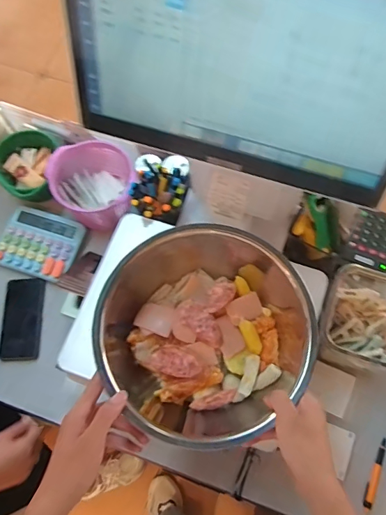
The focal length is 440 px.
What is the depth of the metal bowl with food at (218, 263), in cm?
59.0
